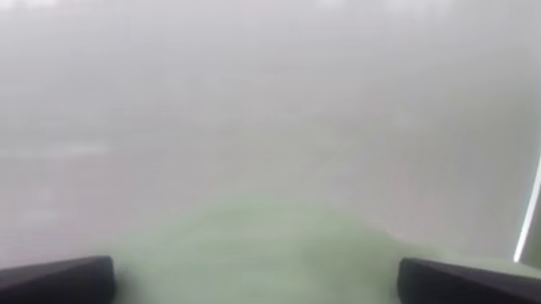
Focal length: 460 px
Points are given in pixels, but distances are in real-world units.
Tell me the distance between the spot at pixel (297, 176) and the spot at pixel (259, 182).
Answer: Estimated: 38 mm.
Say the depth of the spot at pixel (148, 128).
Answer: 379 mm, roughly.
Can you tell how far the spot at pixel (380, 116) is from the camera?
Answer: The spot at pixel (380, 116) sits about 445 mm away.
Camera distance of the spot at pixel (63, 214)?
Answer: Its depth is about 375 mm.
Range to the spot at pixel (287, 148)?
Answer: 424 mm.
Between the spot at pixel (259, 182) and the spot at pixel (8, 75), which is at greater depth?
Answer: The spot at pixel (259, 182) is farther.
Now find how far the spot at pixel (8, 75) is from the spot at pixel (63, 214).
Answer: Estimated: 131 mm.
